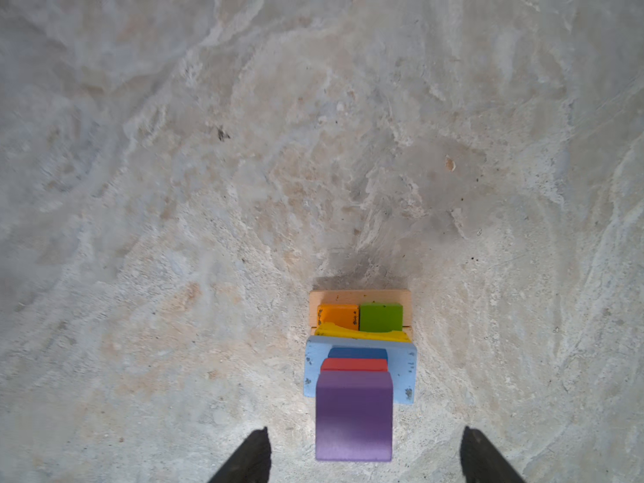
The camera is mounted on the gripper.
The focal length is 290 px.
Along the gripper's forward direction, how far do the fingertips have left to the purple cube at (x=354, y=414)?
Around 1.7 cm forward.

